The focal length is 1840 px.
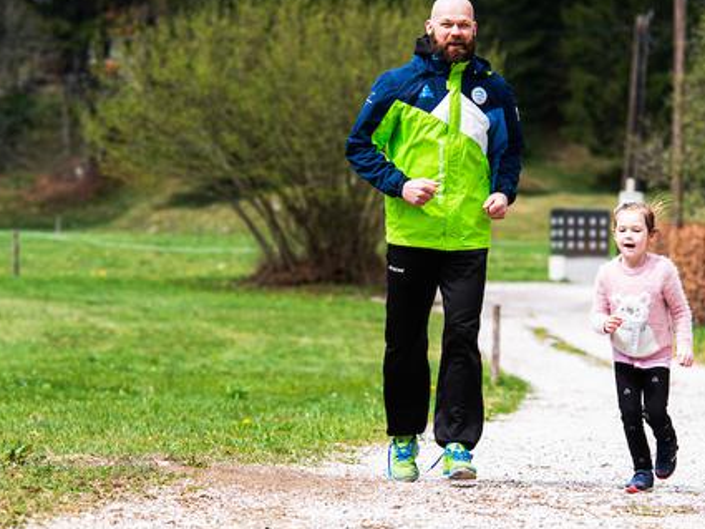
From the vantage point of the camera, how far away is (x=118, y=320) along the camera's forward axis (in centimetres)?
2603

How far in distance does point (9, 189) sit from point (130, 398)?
55961mm

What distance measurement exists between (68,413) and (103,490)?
5.73 metres

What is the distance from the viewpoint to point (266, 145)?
33.6 metres

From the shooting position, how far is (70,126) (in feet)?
243

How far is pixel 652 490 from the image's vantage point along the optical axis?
8.83m

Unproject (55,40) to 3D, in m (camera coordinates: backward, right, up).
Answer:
(-70.77, -11.36, 8.57)

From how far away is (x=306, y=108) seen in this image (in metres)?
33.2

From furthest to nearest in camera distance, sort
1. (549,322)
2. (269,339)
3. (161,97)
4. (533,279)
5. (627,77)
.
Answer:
(627,77), (533,279), (161,97), (549,322), (269,339)

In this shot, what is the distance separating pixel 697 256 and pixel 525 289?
12.7 metres

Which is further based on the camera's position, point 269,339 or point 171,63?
point 171,63

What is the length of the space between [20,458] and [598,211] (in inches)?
1423

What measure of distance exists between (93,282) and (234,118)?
17.5 feet

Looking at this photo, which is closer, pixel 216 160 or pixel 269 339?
pixel 269 339

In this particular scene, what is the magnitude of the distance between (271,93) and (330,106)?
1145 mm

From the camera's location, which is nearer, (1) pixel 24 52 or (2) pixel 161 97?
(2) pixel 161 97

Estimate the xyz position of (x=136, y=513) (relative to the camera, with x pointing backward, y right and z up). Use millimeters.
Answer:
(-7429, -863, -996)

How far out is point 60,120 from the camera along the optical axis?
7527cm

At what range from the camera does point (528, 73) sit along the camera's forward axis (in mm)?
72210

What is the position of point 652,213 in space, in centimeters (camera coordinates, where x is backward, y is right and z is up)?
(-883, 145, 25)

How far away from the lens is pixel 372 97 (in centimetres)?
861

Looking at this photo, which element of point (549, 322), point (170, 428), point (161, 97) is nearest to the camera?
point (170, 428)

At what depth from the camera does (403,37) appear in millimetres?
34665
